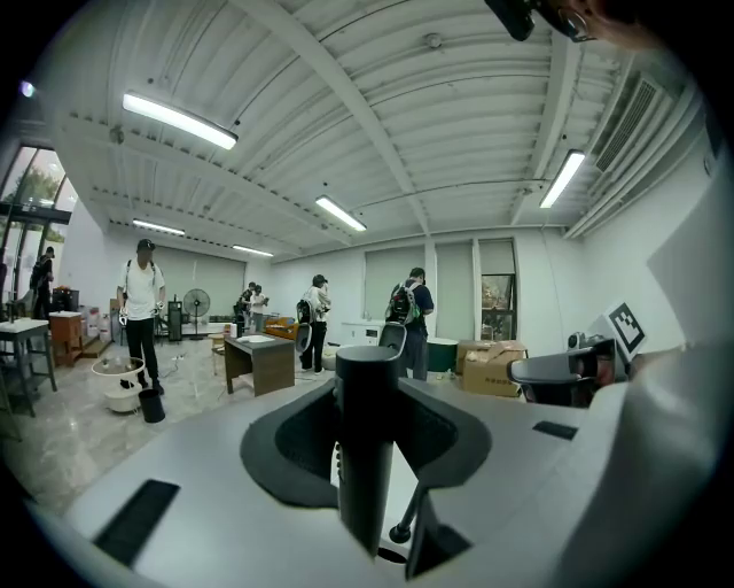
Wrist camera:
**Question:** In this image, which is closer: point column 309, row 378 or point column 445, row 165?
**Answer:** Point column 445, row 165 is closest.

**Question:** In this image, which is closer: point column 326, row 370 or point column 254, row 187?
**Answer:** Point column 254, row 187 is closest.

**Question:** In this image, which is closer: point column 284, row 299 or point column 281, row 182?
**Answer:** Point column 281, row 182 is closest.

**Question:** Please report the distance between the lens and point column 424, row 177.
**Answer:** Roughly 2.01 meters from the viewpoint.

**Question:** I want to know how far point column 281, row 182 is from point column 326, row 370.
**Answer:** The distance is about 3.04 meters.

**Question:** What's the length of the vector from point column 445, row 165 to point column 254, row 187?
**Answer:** Around 2.63 meters.

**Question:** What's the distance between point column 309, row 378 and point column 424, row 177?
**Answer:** Close to 3.31 meters.

